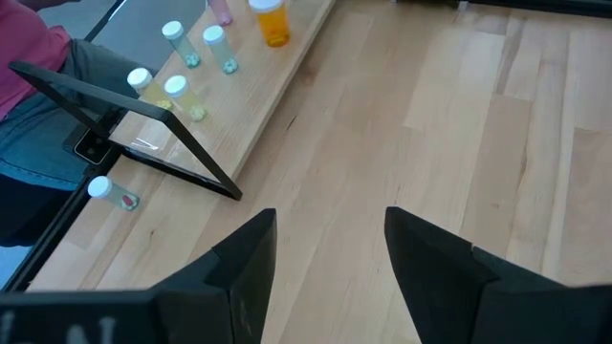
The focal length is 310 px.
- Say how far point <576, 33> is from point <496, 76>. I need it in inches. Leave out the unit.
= 5.1
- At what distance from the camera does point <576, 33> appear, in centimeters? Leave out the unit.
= 42.2
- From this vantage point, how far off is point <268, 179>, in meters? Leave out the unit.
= 0.405
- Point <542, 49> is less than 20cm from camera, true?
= no
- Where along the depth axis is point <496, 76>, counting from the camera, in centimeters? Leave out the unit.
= 41.4
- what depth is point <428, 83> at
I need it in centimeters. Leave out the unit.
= 42.7
